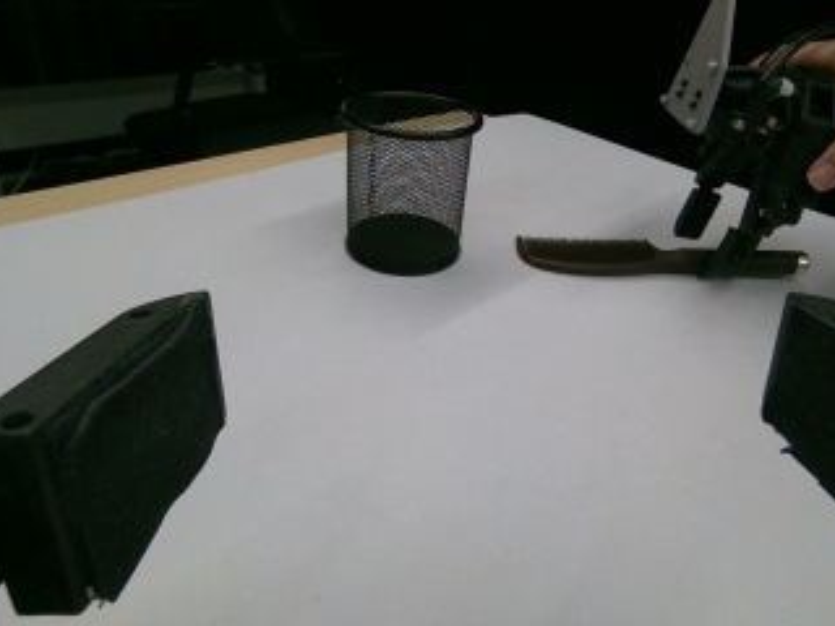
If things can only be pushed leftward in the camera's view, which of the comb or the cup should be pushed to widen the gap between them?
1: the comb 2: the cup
2
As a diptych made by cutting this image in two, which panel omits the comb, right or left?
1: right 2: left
2
